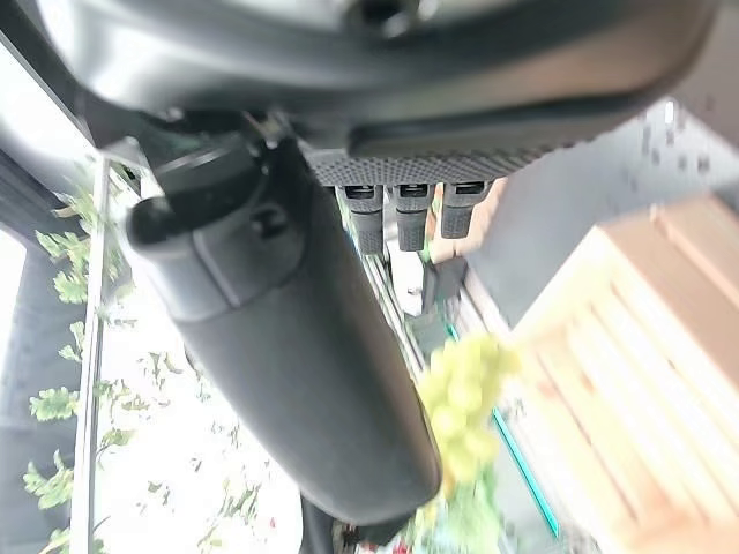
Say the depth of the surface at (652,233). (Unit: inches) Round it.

13 in

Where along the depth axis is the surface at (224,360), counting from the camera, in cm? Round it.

6 cm

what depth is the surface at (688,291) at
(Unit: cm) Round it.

29 cm

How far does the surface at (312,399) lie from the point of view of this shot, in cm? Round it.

6 cm

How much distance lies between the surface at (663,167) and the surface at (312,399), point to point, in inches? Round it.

20 in

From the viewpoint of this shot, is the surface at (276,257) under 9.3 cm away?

Yes

